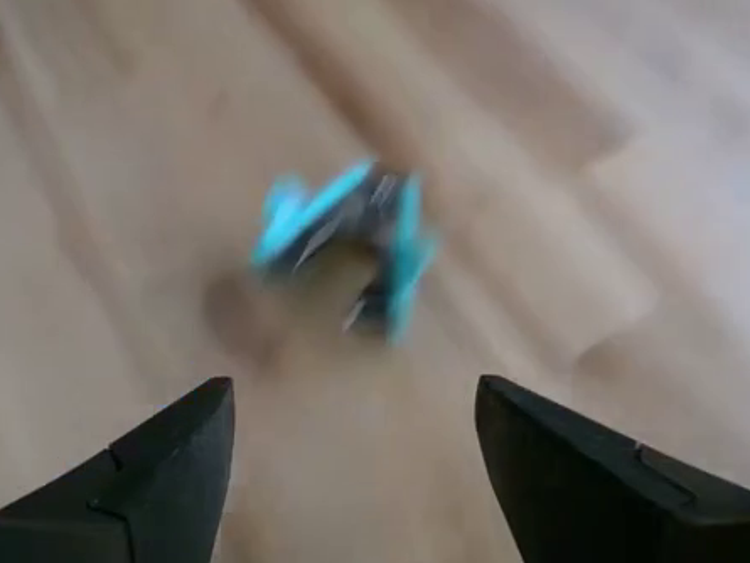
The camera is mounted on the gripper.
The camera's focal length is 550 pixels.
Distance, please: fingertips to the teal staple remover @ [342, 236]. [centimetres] It's 7.5 cm.
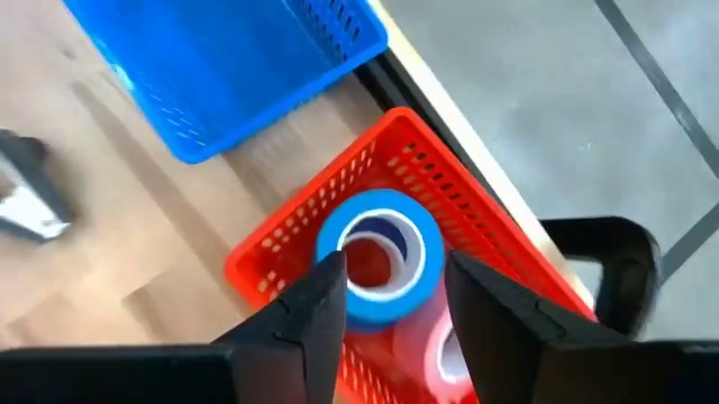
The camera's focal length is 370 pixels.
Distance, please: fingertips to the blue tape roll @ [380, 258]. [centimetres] It's 9.5 cm.
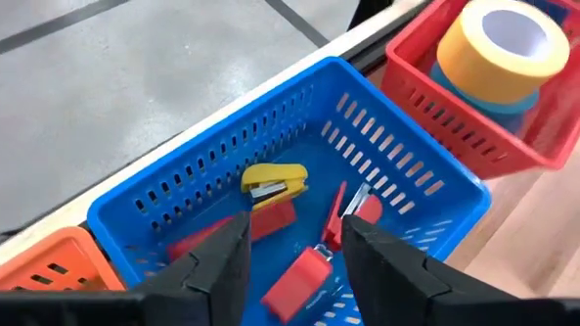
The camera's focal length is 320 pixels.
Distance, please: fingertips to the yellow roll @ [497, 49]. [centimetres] It's 15.1 cm.
